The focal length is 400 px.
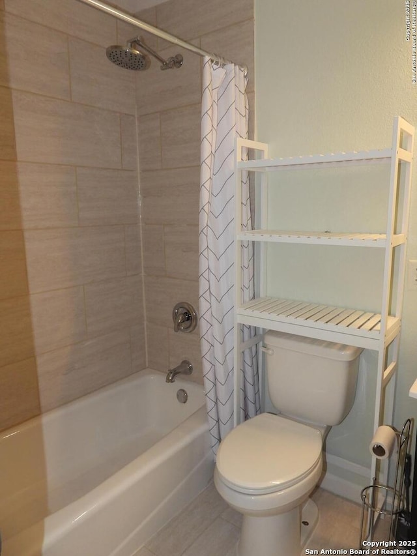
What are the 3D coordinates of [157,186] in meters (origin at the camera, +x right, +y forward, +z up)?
(-0.30, 2.31, 0.53)

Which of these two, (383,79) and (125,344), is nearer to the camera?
(383,79)

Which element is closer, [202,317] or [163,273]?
[202,317]

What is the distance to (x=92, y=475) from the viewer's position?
6.70 ft

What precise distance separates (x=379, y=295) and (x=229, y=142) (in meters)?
0.92

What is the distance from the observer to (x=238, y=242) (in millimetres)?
1752

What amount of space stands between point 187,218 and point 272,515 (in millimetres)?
1456

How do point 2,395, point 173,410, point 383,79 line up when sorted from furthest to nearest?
1. point 173,410
2. point 2,395
3. point 383,79

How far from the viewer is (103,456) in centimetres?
217

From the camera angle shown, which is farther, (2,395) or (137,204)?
(137,204)

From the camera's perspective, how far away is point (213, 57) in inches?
66.3

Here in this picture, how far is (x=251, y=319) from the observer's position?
5.74 ft

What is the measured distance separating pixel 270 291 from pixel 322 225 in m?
0.42

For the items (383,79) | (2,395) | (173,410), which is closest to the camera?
(383,79)

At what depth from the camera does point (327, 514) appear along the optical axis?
181 centimetres

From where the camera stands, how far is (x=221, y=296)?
6.14ft

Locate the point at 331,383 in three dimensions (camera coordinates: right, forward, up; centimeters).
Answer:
(51, 165, -44)

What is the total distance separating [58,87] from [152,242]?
0.93 meters

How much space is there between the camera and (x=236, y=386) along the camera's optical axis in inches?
72.5

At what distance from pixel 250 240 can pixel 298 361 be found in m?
0.56

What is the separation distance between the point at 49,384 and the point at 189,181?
4.19 feet

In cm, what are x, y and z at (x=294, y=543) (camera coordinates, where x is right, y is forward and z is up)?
(33, 156, -104)

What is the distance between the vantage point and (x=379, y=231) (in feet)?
5.39
